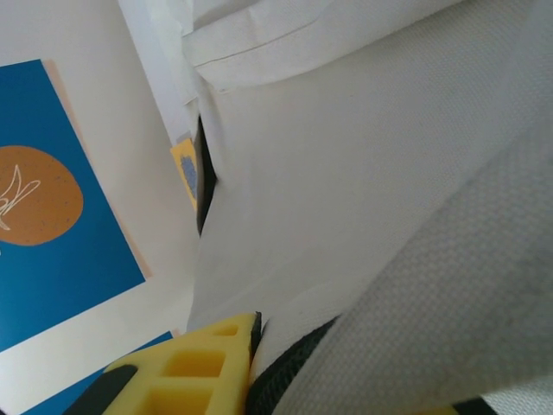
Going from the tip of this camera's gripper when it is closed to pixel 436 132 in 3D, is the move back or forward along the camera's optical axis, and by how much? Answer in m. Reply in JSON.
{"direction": "forward", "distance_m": 0.024}

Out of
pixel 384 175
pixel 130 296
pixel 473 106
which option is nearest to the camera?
pixel 473 106

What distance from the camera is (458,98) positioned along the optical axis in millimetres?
109

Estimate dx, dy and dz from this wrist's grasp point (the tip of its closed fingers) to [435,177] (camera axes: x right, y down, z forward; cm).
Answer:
(5.8, -4.5, 3.0)

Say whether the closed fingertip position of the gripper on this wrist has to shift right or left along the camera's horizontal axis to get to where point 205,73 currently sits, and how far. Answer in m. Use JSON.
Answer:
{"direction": "left", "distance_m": 0.051}

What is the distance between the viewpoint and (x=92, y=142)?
1.869 feet

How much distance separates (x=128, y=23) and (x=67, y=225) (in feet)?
1.118

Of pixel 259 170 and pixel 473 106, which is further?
pixel 259 170

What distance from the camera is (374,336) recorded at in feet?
0.184

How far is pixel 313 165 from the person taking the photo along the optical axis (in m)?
0.186

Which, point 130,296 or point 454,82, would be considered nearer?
point 454,82

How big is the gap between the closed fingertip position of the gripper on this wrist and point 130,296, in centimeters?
63.5

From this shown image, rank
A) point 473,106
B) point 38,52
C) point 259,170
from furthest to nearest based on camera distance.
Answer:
point 38,52, point 259,170, point 473,106

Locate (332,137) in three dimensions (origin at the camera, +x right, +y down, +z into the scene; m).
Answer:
(0.029, -0.034, 0.169)

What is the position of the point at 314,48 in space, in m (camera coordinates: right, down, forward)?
(0.018, -0.069, 0.149)

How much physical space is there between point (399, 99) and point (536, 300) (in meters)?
0.096

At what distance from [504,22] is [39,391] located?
797mm

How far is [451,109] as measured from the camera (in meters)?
0.112

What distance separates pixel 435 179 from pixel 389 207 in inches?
1.07

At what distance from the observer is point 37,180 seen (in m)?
0.543

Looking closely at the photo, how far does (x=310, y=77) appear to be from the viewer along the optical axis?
0.553 feet

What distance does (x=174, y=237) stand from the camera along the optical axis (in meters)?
0.668

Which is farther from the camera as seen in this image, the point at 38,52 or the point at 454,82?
the point at 38,52

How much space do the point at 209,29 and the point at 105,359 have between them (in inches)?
25.94

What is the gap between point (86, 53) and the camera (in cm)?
54.3

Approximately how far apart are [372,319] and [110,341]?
2.351 feet

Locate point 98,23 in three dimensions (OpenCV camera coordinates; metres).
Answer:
(-0.284, -0.295, 0.542)
